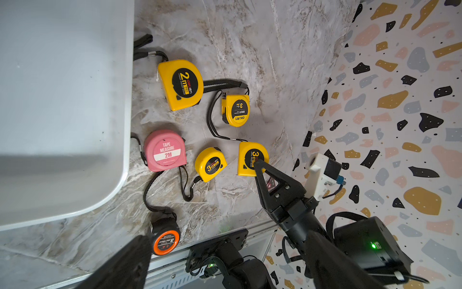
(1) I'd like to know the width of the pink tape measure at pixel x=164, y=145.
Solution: Just about 57mm.
